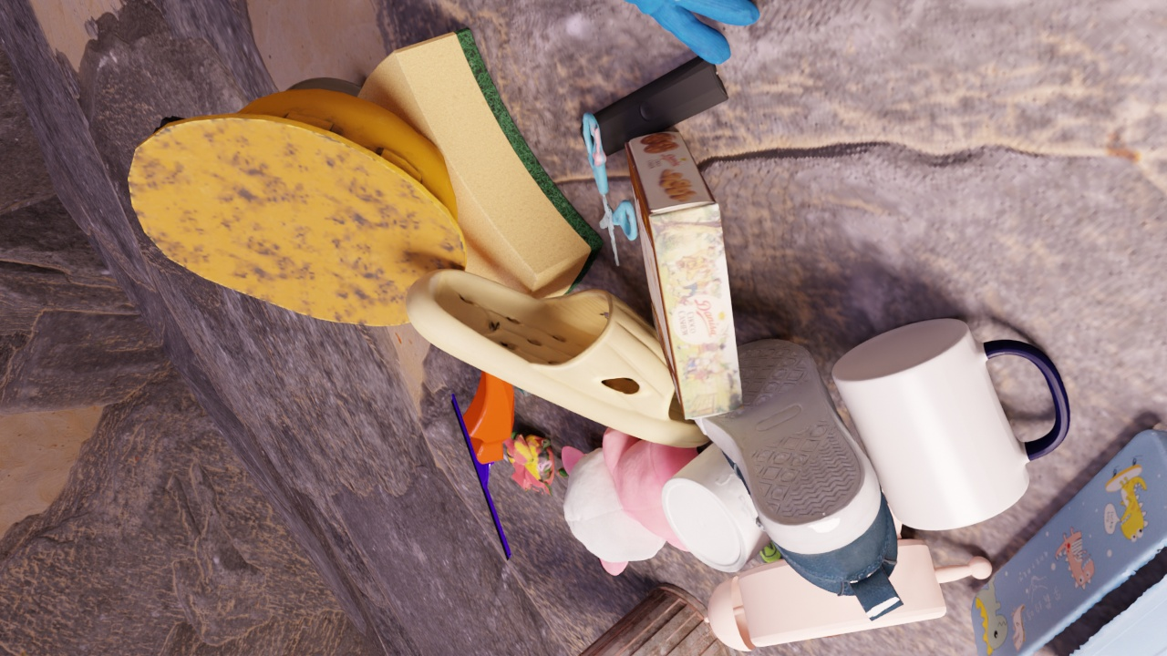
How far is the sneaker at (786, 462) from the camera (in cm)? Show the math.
Opposite edges: (740, 346), (886, 613)
Physical size across the view ≈ 19.6 cm
Apparent size = sqrt((886 - 740)^2 + (613 - 346)^2) = 304 px
Focal length ≈ 840 px
Distance = focal length * physical size / apparent size = 840 * 19.6 / 304 = 54.2 cm
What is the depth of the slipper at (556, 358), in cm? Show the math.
Opposite edges: (406, 308), (707, 438)
Physical size across the view ≈ 25.1 cm
Apparent size = sqrt((707 - 406)^2 + (438 - 308)^2) = 328 px
Distance = focal length * physical size / apparent size = 840 * 25.1 / 328 = 64.3 cm
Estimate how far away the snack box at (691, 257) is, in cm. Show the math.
Opposite edges: (664, 130), (709, 416)
Physical size across the view ≈ 19.3 cm
Apparent size = sqrt((709 - 664)^2 + (416 - 130)^2) = 290 px
Distance = focal length * physical size / apparent size = 840 * 19.3 / 290 = 55.9 cm
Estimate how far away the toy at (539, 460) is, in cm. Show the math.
Opposite edges: (512, 475), (567, 475)
Physical size across the view ≈ 6.4 cm
Apparent size = 567 - 512 = 55 px
Distance = focal length * physical size / apparent size = 840 * 6.4 / 55 = 97.7 cm
